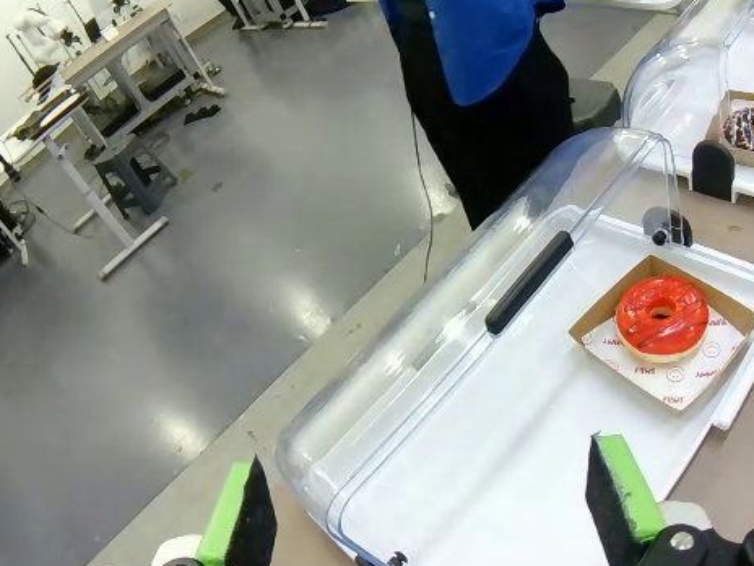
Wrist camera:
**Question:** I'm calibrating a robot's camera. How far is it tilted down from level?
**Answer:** Around 41°

